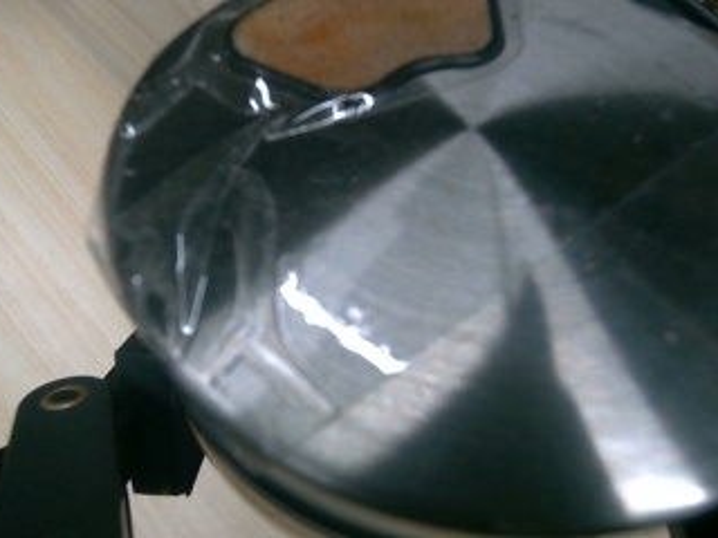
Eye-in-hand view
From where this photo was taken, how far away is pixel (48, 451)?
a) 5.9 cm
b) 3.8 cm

a

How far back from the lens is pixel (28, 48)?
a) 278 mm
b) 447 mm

a

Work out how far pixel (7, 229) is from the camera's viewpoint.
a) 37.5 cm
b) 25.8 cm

b

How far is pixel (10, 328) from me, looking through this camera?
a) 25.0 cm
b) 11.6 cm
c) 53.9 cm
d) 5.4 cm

a

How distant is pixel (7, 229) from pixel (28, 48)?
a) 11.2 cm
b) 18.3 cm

a

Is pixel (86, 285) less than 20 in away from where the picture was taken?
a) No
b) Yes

b

